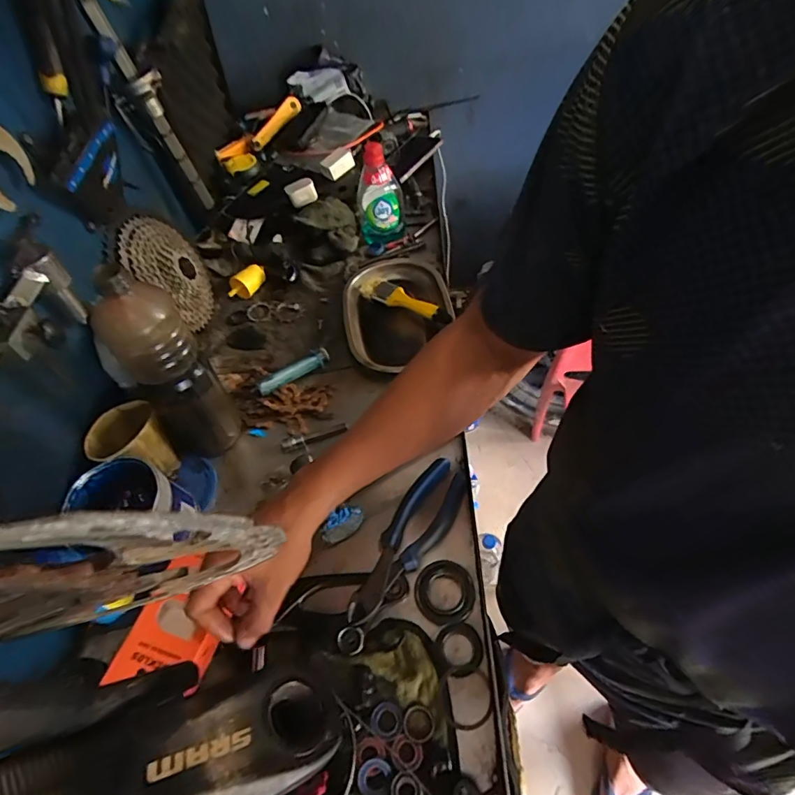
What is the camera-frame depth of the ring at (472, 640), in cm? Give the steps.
Opposite edges: (450, 624), (472, 674)
Physical size across the view: about 5.3 cm
Size in the image = sqrt((472 - 450)^2 + (674 - 624)^2) = 55 px
Focal length: about 470 px
Depth = focal length * physical size / size in the image = 470 * 5.3 / 55 = 45.3 cm
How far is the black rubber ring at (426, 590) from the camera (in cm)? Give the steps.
Opposite edges: (444, 560), (444, 625)
Physical size across the view: about 6.7 cm
Size in the image = 625 - 560 = 65 px
Depth = focal length * physical size / size in the image = 470 * 6.7 / 65 = 48.4 cm
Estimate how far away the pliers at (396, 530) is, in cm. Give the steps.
Opposite edges: (458, 471), (354, 625)
Physical size across the view: about 20.2 cm
Size in the image = sqrt((458 - 354)^2 + (625 - 471)^2) = 186 px
Depth = focal length * physical size / size in the image = 470 * 20.2 / 186 = 51.0 cm
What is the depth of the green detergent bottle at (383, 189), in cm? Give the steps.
Opposite edges: (368, 141), (382, 250)
Physical size across the view: about 18.0 cm
Size in the image = sqrt((382 - 368)^2 + (250 - 141)^2) = 110 px
Depth = focal length * physical size / size in the image = 470 * 18.0 / 110 = 76.9 cm
